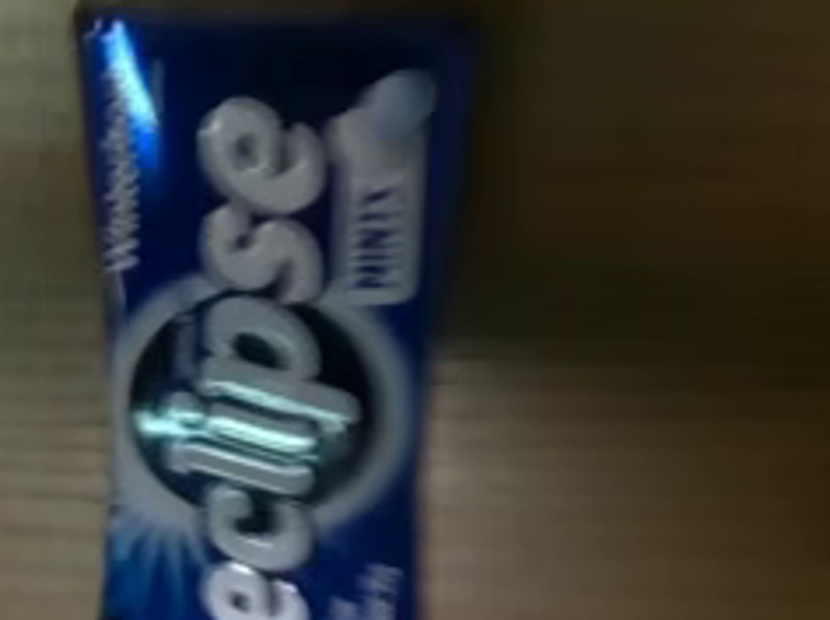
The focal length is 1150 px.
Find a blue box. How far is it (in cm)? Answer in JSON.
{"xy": [274, 113], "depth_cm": 10.6}
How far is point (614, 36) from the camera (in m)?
0.130
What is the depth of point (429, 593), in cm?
15.2
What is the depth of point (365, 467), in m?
0.116
